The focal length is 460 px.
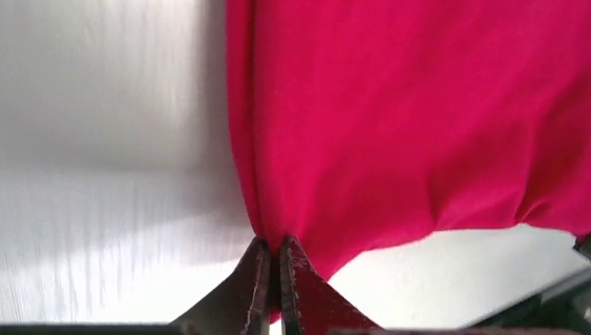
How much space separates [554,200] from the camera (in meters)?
0.238

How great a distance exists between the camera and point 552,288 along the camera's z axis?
0.426 metres

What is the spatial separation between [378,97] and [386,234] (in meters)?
0.058

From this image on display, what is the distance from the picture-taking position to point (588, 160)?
0.238 m

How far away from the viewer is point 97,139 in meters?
0.128

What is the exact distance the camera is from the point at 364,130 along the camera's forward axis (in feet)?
0.564

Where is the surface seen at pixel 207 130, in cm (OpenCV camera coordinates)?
(-2.9, -1.2, 14.6)

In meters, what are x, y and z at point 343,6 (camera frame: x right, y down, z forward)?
(0.015, -0.050, 0.144)

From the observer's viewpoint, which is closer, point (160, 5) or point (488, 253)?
point (160, 5)

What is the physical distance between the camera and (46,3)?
0.107 metres

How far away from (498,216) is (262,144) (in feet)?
0.491

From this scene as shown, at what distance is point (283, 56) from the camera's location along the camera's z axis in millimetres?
137

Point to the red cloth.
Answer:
[452, 82]

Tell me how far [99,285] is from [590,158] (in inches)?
9.55

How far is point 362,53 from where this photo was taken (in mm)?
157

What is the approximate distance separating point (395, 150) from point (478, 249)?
153mm

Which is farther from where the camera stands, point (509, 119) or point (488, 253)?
point (488, 253)

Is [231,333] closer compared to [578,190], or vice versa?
[231,333]
